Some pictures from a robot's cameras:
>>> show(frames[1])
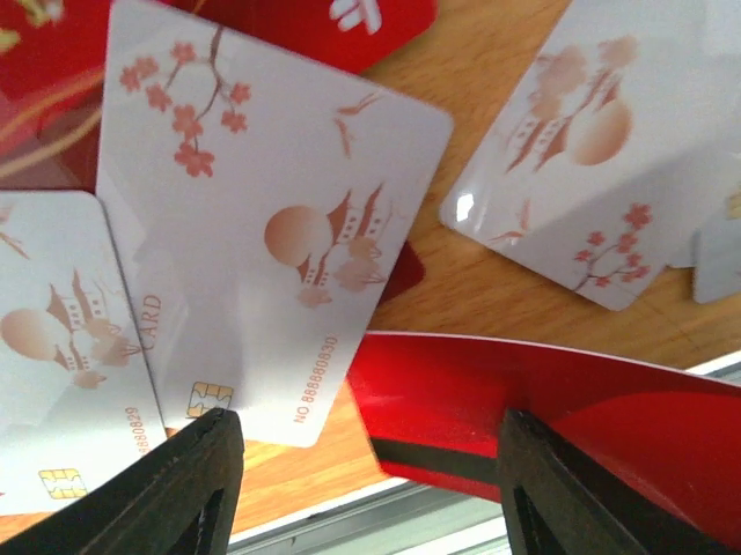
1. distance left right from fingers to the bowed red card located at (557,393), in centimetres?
right 4.0 cm
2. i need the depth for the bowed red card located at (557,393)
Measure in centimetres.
approximately 9.6 cm
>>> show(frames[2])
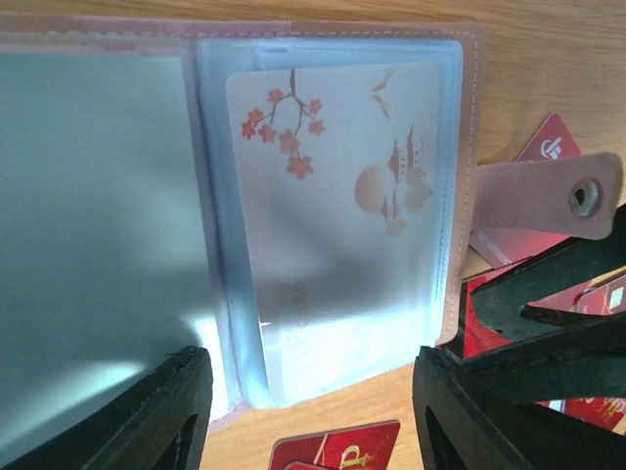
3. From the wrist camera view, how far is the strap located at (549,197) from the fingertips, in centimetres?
approximately 7.9 cm
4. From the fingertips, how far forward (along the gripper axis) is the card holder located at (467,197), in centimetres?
approximately 4.5 cm
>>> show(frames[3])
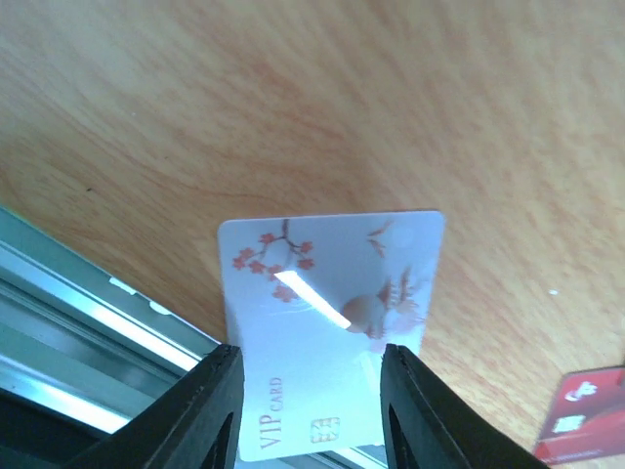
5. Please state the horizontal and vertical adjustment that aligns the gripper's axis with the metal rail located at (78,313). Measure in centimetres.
left 6.4 cm, up 0.7 cm
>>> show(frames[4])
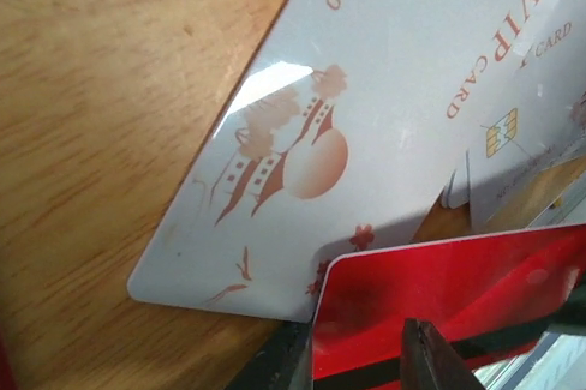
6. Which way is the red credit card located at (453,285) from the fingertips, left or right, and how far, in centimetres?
right 2.2 cm
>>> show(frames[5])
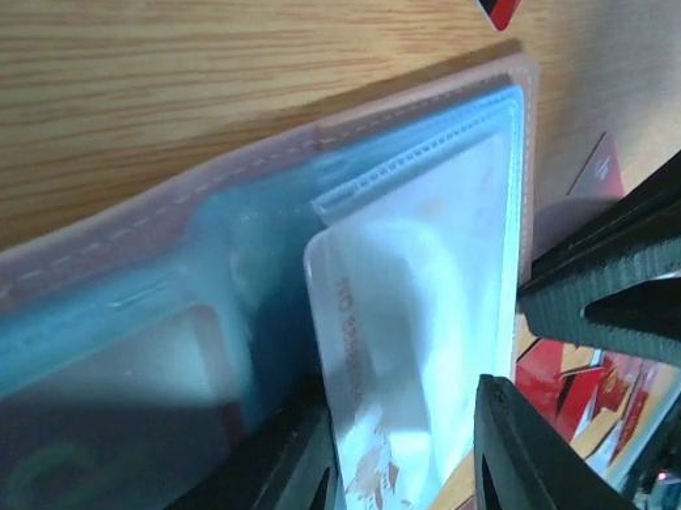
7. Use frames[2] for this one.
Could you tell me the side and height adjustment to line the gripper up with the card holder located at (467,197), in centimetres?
right 4.9 cm, up 2.8 cm
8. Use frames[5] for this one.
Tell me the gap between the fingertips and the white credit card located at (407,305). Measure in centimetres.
approximately 1.8 cm
